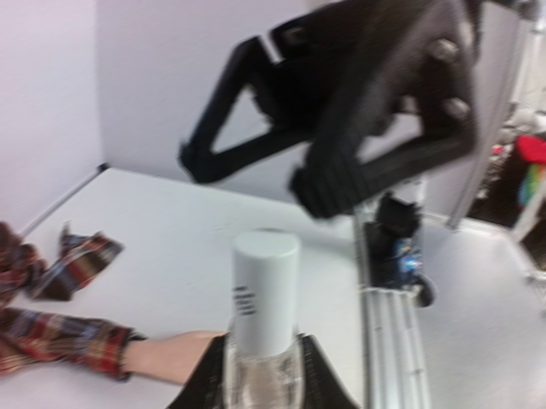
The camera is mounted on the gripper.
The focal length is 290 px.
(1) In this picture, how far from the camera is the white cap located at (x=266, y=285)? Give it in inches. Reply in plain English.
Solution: From the viewpoint of this photo, the white cap located at (x=266, y=285) is 2.5in away.
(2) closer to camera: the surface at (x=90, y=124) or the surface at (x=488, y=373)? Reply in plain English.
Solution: Of the surface at (x=488, y=373) and the surface at (x=90, y=124), the one nearer the lens is the surface at (x=488, y=373).
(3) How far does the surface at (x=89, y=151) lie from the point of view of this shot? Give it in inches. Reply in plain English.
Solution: The range from the camera to the surface at (x=89, y=151) is 28.8in.
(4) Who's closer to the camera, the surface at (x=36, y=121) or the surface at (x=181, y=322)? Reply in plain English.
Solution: Between the surface at (x=36, y=121) and the surface at (x=181, y=322), the one more in the foreground is the surface at (x=181, y=322).
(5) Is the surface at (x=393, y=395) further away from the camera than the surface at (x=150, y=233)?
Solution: No
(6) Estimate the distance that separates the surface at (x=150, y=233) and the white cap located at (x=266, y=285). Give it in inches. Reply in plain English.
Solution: The segment joining the surface at (x=150, y=233) and the white cap located at (x=266, y=285) has a length of 22.1in.
